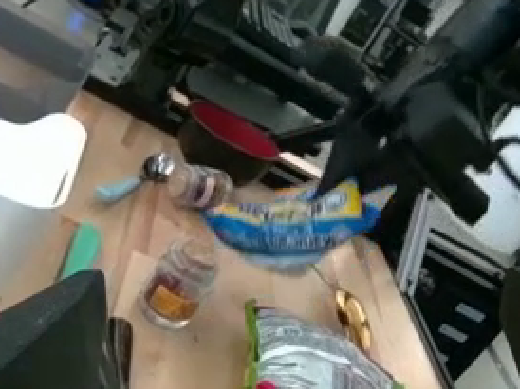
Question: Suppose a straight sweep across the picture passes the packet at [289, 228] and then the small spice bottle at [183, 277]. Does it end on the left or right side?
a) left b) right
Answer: a

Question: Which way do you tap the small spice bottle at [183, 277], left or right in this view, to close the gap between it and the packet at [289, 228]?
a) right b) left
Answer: a

